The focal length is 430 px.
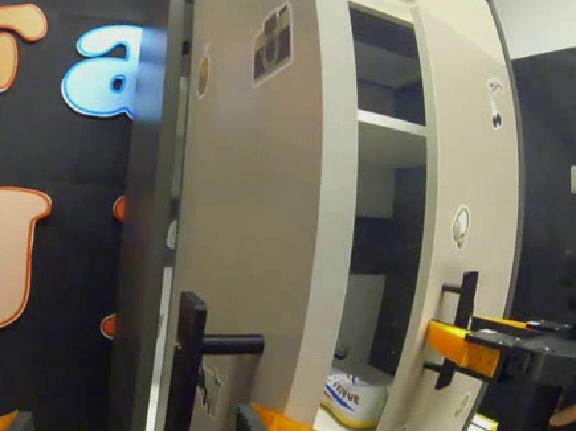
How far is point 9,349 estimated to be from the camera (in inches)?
24.41

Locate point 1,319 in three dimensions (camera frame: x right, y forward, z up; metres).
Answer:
(-0.503, 0.617, -0.225)

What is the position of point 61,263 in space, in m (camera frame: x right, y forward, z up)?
(-0.396, 0.667, -0.101)

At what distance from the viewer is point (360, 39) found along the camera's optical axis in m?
0.597

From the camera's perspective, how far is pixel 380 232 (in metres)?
0.831

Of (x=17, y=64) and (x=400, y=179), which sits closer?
(x=17, y=64)

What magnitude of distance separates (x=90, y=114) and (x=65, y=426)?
0.722m

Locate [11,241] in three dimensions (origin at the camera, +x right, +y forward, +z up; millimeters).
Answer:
(-474, 618, -53)

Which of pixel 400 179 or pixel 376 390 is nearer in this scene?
pixel 376 390

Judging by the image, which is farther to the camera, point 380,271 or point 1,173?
point 380,271

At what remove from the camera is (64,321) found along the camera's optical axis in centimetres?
67.3

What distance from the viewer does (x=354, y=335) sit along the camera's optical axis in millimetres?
819

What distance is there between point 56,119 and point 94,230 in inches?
9.63

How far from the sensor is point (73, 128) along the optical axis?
671 mm

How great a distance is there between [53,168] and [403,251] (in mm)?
679

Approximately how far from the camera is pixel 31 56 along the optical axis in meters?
0.629

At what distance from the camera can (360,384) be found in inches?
21.91

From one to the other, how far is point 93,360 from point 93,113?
54.2 centimetres

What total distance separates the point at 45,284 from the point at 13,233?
12.3 centimetres

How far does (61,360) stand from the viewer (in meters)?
0.672

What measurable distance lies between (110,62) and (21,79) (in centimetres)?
17.5
